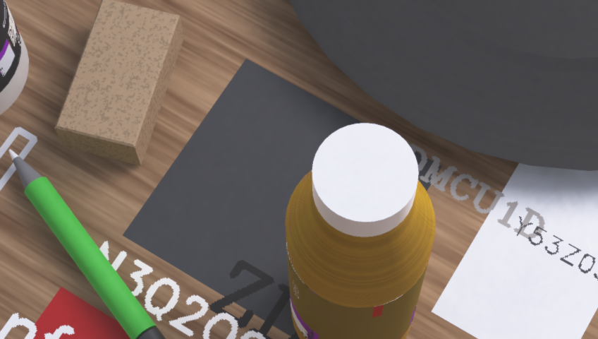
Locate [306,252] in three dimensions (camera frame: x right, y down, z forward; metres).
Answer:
(0.002, 0.025, 0.383)

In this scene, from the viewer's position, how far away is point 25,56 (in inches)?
20.49

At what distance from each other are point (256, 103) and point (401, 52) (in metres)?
0.06

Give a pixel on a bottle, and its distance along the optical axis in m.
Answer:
(358, 237), 0.365 m

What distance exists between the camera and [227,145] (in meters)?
0.51

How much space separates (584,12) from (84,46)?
0.692ft

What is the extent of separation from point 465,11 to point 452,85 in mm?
40

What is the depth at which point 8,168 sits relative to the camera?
510mm

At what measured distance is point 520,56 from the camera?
1.705ft

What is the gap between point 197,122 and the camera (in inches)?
20.32

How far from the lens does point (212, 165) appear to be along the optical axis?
1.670 ft

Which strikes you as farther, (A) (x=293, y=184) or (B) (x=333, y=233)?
(A) (x=293, y=184)

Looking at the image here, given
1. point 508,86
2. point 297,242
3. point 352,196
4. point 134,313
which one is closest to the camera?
point 352,196

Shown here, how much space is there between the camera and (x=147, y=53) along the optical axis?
0.51m

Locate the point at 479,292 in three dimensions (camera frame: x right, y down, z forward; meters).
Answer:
(0.070, 0.048, 0.488)

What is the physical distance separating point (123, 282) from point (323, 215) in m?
0.15

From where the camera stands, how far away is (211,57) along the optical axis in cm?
52.7

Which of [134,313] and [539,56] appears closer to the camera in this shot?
[134,313]
